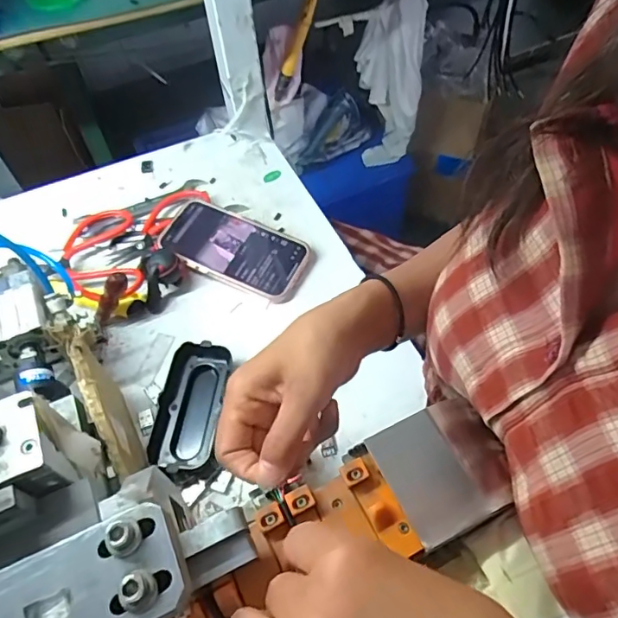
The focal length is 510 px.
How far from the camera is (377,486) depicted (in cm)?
27.6

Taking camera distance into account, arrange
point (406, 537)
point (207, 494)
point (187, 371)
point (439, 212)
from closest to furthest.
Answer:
point (406, 537) → point (207, 494) → point (187, 371) → point (439, 212)

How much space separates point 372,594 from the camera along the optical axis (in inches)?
6.64

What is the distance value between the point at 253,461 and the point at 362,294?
123 millimetres

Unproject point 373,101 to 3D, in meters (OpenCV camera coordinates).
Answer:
(0.131, -0.419, 1.005)

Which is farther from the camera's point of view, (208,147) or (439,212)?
(439,212)

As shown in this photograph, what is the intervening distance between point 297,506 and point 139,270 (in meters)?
0.323

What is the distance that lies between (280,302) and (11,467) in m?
0.295

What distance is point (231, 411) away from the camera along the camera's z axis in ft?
0.953

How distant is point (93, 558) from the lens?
0.191 m

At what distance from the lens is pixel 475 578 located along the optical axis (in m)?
0.256

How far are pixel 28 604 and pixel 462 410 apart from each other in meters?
0.229

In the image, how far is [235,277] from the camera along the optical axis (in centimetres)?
50.6

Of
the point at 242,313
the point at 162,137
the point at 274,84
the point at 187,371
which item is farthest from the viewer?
the point at 162,137

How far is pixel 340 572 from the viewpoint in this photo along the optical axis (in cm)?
17.6

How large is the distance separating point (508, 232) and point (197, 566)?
22.0cm

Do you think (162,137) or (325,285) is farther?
(162,137)

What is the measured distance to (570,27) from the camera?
1515 mm

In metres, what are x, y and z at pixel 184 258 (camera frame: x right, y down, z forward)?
(-0.127, -0.051, 0.515)

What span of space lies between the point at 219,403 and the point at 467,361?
23.5 centimetres

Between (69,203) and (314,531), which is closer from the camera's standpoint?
(314,531)

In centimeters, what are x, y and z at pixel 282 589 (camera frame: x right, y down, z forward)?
(-1.1, 11.1, 20.3)

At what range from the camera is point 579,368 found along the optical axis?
0.217m
